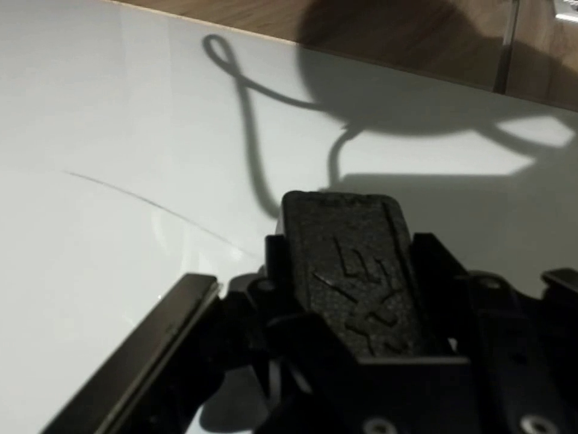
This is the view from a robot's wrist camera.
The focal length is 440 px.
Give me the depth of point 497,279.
I'd estimate 12.9 cm.
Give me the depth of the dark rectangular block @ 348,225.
I'd estimate 16.8 cm.
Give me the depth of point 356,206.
I'd estimate 17.6 cm.
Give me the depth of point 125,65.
I'd estimate 39.4 cm.
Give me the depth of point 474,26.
I'd estimate 57.0 cm.
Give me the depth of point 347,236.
I'd estimate 16.4 cm.
